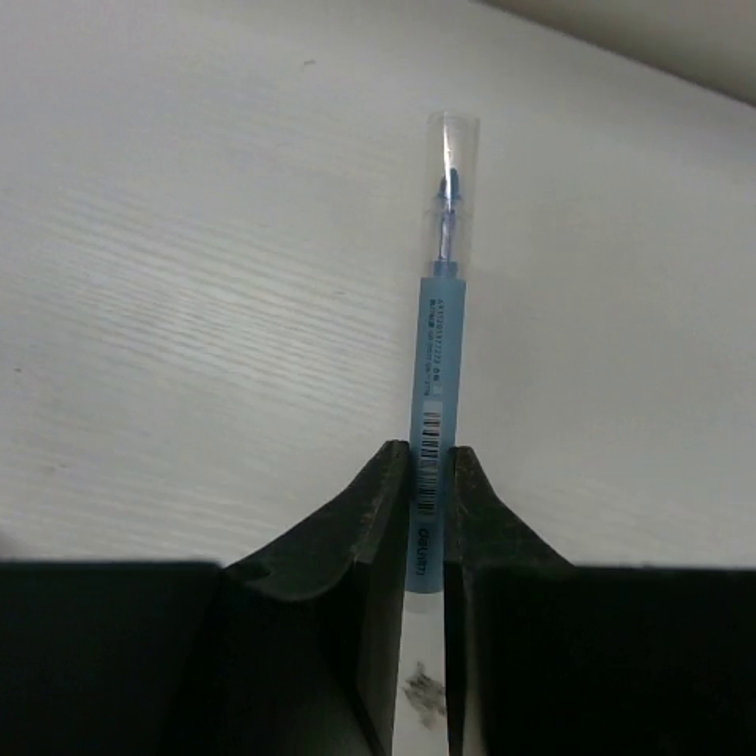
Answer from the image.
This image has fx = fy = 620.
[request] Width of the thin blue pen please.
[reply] 0.010 meters
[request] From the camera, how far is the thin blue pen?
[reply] 0.211 meters
